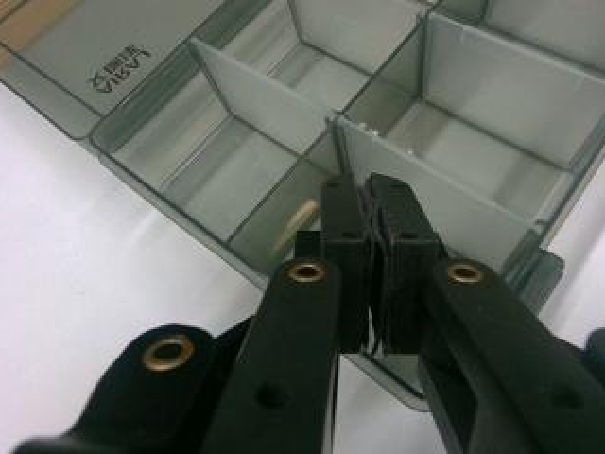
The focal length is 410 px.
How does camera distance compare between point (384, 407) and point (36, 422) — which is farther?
point (36, 422)

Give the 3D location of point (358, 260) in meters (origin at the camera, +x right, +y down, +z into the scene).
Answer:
(0.011, 0.007, 0.080)

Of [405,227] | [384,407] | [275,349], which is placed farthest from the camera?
[384,407]

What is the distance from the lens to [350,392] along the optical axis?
0.129m

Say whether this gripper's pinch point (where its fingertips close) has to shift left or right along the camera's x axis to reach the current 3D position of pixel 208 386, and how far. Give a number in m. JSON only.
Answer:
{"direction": "left", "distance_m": 0.026}

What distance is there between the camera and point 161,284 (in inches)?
6.19

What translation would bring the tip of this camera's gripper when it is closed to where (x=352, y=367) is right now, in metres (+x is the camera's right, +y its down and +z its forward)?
(0.003, 0.050, 0.025)

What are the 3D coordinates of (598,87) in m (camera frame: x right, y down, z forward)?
(0.081, -0.038, 0.106)

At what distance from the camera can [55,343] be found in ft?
0.514

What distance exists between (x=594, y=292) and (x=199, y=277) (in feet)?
0.445

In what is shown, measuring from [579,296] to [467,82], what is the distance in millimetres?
80

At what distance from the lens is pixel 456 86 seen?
0.144m

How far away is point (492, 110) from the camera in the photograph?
0.141 meters

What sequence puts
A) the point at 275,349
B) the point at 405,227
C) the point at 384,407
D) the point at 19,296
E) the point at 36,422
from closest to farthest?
the point at 275,349 → the point at 405,227 → the point at 384,407 → the point at 36,422 → the point at 19,296

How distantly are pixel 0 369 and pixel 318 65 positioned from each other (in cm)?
17.2

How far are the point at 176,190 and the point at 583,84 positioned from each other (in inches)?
5.73

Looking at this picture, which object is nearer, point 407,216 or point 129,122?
point 407,216

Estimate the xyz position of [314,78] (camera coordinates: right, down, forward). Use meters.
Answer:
(0.006, -0.065, 0.180)

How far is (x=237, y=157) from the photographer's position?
0.172 metres

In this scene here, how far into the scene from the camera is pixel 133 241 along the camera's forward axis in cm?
16.8

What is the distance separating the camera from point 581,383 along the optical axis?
1.94 inches

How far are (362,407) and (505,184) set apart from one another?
0.092 metres

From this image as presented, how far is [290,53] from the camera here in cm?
18.7

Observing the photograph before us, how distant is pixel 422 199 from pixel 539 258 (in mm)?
36

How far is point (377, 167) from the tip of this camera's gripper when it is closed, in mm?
24

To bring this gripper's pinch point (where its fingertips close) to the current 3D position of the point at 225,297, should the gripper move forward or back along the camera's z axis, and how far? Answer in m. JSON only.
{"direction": "forward", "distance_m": 0.043}

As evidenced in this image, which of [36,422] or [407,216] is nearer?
[407,216]
